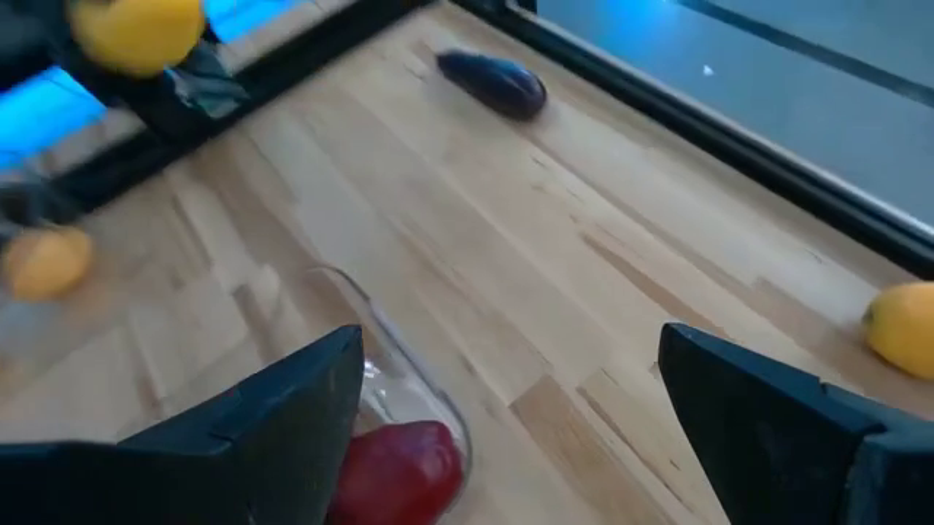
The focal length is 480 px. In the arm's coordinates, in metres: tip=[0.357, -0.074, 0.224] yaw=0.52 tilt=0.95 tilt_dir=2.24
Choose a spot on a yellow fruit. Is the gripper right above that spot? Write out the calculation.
Yellow fruit: pixel (899, 314)
Spot straight below the gripper: (568, 489)
Error right in the image ≈ 0.207 m
Error up in the image ≈ 0.086 m
Image right, in the arm's axes = (cos(yaw), sin(yaw)) = (cos(0.52), sin(0.52)) = (0.868, 0.497)
Image up, in the arm's axes = (-sin(yaw), cos(yaw)) = (-0.497, 0.868)
Move = error right · image right + error up · image up = 0.207 · (0.868, 0.497) + 0.086 · (-0.497, 0.868) = (0.137, 0.178) m
New position = tip + move = (0.357, -0.074) + (0.137, 0.178) = (0.494, 0.104) m
Distance to move = √(0.137² + 0.178²) = 0.225 m
Lined up (within 0.02 m)? 0.225 ≥ 0.02, so no
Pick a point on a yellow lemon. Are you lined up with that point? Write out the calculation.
Yellow lemon: pixel (137, 35)
Spot straight below the gripper: (568, 489)
Error right in the image ≈ -0.194 m
Error up in the image ≈ 0.192 m
Image right, in the arm's axes = (cos(yaw), sin(yaw)) = (cos(0.52), sin(0.52)) = (0.868, 0.497)
Image up, in the arm's axes = (-sin(yaw), cos(yaw)) = (-0.497, 0.868)
Move = error right · image right + error up · image up = -0.194 · (0.868, 0.497) + 0.192 · (-0.497, 0.868) = (-0.264, 0.070) m
New position = tip + move = (0.357, -0.074) + (-0.264, 0.070) = (0.093, -0.004) m
Distance to move = √((-0.264)² + 0.070²) = 0.273 m
Lined up (within 0.02 m)? 0.273 ≥ 0.02, so no
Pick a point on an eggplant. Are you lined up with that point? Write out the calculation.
Eggplant: pixel (507, 88)
Spot straight below the gripper: (568, 489)
Error right in the image ≈ -0.022 m
Error up in the image ≈ 0.355 m
Image right, in the arm's axes = (cos(yaw), sin(yaw)) = (cos(0.52), sin(0.52)) = (0.868, 0.497)
Image up, in the arm's axes = (-sin(yaw), cos(yaw)) = (-0.497, 0.868)
Move = error right · image right + error up · image up = -0.022 · (0.868, 0.497) + 0.355 · (-0.497, 0.868) = (-0.196, 0.297) m
New position = tip + move = (0.357, -0.074) + (-0.196, 0.297) = (0.161, 0.223) m
Distance to move = √((-0.196)² + 0.297²) = 0.356 m
Lined up (within 0.02 m)? 0.356 ≥ 0.02, so no
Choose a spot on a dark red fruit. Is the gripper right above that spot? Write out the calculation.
Dark red fruit: pixel (400, 480)
Spot straight below the gripper: (568, 489)
Error right in the image ≈ -0.090 m
Error up in the image ≈ -0.002 m
Image right, in the arm's axes = (cos(yaw), sin(yaw)) = (cos(0.52), sin(0.52)) = (0.868, 0.497)
Image up, in the arm's axes = (-sin(yaw), cos(yaw)) = (-0.497, 0.868)
Move = error right · image right + error up · image up = -0.090 · (0.868, 0.497) + (-0.002) · (-0.497, 0.868) = (-0.077, -0.046) m
New position = tip + move = (0.357, -0.074) + (-0.077, -0.046) = (0.280, -0.120) m
Distance to move = √((-0.077)² + (-0.046)²) = 0.090 m
Lined up (within 0.02 m)? 0.090 ≥ 0.02, so no
